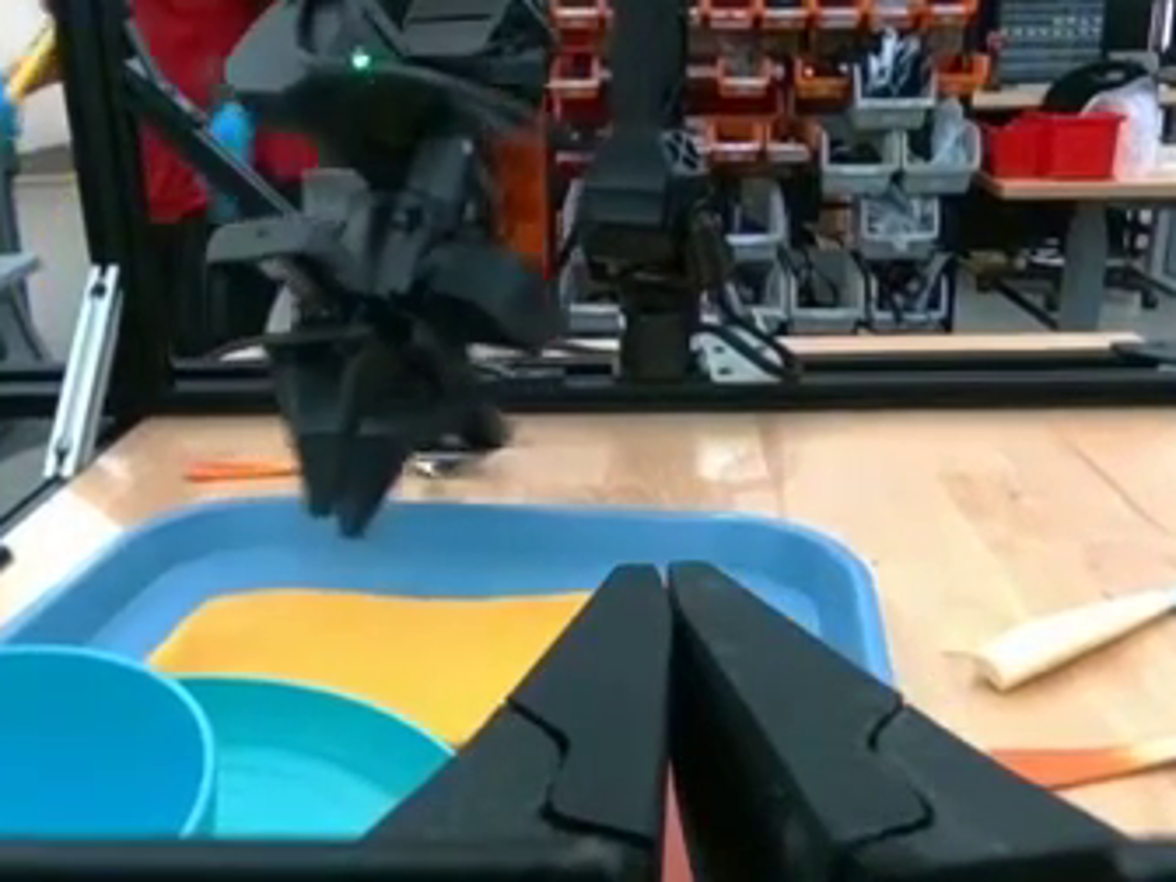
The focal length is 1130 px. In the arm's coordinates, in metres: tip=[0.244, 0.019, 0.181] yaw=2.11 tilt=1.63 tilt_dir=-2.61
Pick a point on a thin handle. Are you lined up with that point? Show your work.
Thin handle: at (1051, 638)
Going straight down, the gripper lands: below the image
Offset right in the image ≈ 0.187 m
Offset up in the image ≈ 0.314 m
Image right, in the arm's axes = (cos(yaw), sin(yaw)) = (cos(2.11), sin(2.11)) = (-0.513, 0.858)
Image up, in the arm's axes = (-sin(yaw), cos(yaw)) = (-0.858, -0.513)
Move = offset right × image right + offset up × image up = 0.187 × (-0.513, 0.858) + 0.314 × (-0.858, -0.513) = (-0.365, -0.001) m
Goal = tip + move = (0.244, 0.019) + (-0.365, -0.001) = (-0.121, 0.018) m
Length of the move = √((-0.365)² + (-0.001)²) = 0.365 m
Lined up (within 0.02 m)? 0.365 ≥ 0.02, so no
